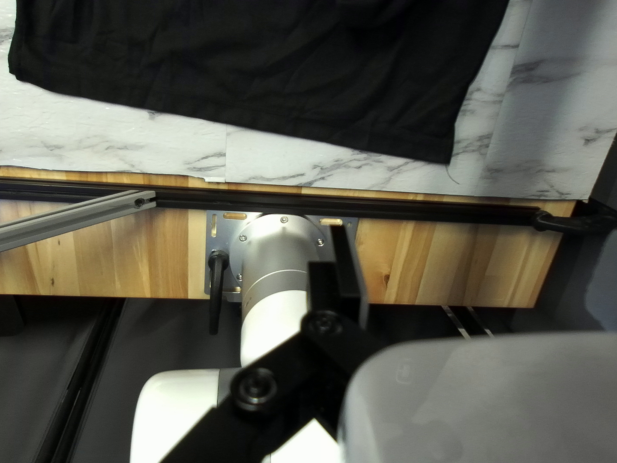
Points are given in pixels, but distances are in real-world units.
The distance separating the spot at pixel (610,346) and the spot at pixel (167,406) is roughly 27.9 cm.
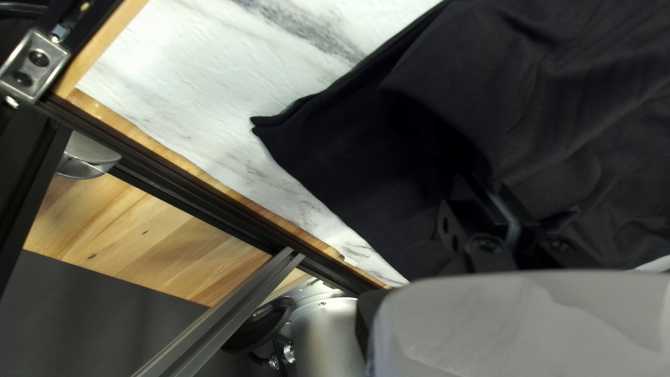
The distance separating the spot at pixel (464,237) and the spot at pixel (250,233) is roughly 23.1 cm.
